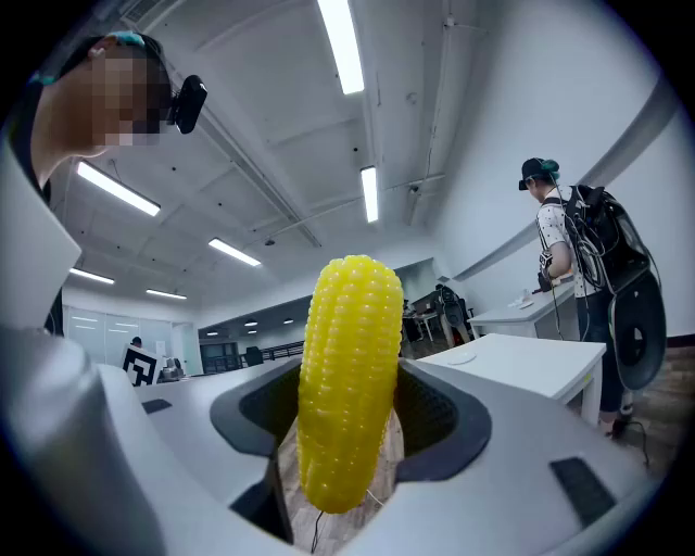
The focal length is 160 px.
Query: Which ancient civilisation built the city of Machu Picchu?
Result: The Inca civilisation
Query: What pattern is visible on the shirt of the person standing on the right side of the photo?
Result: Dark spots on white
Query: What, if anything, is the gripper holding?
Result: The gripper is holding a yellow ear of corn.
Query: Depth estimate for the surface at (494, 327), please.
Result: approximately 2.41 m
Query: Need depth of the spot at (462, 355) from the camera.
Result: approximately 0.78 m
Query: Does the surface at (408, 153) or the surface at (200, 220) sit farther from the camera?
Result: the surface at (200, 220)
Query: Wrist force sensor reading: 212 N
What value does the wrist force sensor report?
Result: The wrist force sensor reports 212 N.
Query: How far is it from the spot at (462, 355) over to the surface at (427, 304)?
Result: approximately 5.29 m
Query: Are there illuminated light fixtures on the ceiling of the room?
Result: Yes, there are several illuminated light fixtures on the ceiling.
